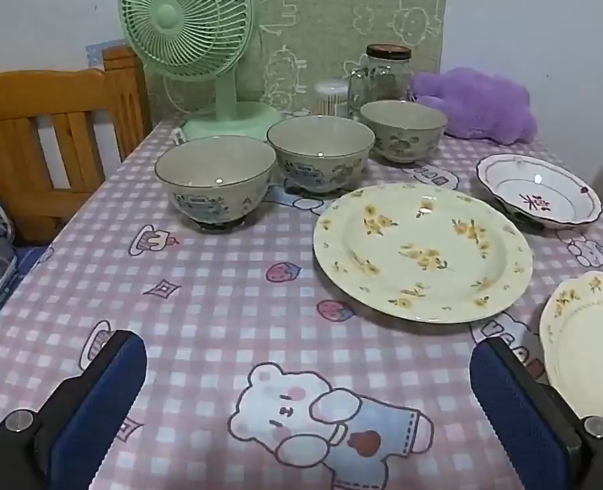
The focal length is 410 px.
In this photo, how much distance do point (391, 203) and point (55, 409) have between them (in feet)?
1.290

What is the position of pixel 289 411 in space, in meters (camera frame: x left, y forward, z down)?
(0.008, 0.264, 0.113)

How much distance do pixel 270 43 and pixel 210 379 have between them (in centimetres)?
58.9

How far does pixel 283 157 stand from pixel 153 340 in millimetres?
235

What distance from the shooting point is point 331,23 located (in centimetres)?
63.5

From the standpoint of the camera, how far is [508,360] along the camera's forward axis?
0.310 feet

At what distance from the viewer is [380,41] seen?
0.648m

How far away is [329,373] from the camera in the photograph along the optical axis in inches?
11.42

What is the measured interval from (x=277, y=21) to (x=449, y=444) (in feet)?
2.200

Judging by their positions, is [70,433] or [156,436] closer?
[70,433]

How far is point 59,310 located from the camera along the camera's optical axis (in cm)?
32.8

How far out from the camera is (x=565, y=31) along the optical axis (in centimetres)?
58.6

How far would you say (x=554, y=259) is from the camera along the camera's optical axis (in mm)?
387

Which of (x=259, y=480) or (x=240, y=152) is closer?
(x=259, y=480)

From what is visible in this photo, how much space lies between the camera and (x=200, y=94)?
72.7cm

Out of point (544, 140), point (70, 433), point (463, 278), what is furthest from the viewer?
point (544, 140)

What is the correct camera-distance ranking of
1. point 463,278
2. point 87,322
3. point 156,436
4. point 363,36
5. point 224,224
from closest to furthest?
point 156,436
point 87,322
point 463,278
point 224,224
point 363,36

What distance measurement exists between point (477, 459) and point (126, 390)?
0.229 metres

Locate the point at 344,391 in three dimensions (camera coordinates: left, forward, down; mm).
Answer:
(-30, 276, 103)

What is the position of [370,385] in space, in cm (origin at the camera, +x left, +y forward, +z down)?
(-4.8, 27.9, 10.1)

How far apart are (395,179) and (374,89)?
0.584 feet

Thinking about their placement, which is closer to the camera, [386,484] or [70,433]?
[70,433]

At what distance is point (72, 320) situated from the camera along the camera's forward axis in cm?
32.0
